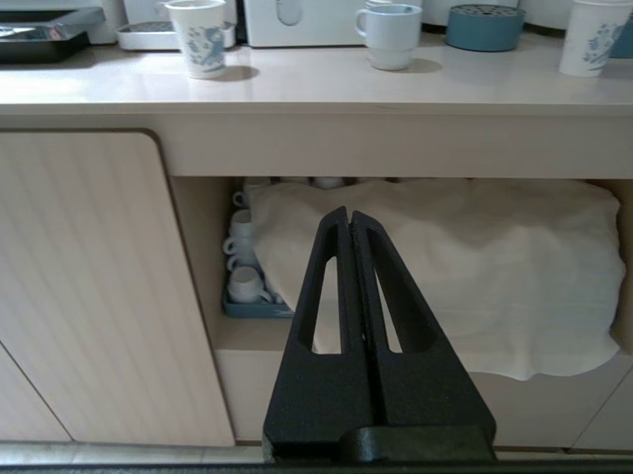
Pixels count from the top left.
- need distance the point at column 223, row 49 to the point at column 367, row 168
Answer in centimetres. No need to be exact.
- Measured in 3D, the distance from the point at column 223, row 49 to the point at column 367, row 168 is 25 centimetres.
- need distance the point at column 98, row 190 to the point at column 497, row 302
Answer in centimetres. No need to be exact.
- Measured in 3D, the distance from the point at column 98, row 190 to the point at column 497, row 302 is 70 centimetres.
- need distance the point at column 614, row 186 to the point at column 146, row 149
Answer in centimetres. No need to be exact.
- Measured in 3D, the distance from the point at column 614, row 186 to the point at column 146, row 149 is 88 centimetres.
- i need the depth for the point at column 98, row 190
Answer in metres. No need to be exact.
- Looking through the camera, the point at column 98, row 190 is about 0.59 metres away.
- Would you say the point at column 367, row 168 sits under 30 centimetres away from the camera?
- Nope
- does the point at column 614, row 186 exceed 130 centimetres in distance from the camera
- Nope
